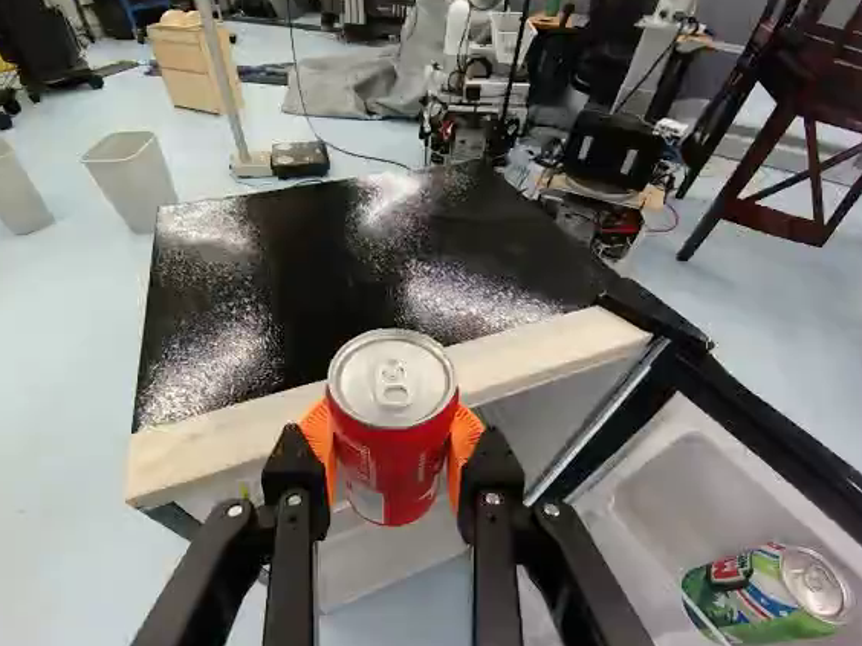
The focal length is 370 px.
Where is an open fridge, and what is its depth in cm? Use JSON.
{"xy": [337, 266], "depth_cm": 39.5}
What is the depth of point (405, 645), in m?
0.792
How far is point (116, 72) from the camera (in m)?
3.907
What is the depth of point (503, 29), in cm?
199.2
